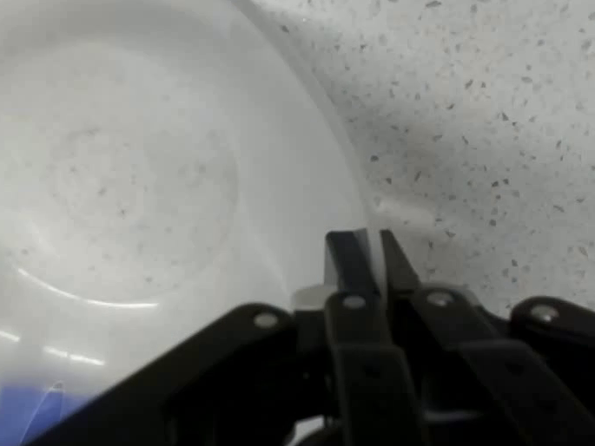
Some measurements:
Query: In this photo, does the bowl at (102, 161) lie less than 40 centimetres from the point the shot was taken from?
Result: Yep
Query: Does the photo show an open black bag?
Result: Nope
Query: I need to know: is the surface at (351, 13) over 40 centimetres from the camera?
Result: Nope
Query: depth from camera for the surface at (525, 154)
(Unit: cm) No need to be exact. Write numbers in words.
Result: Twenty-four centimetres
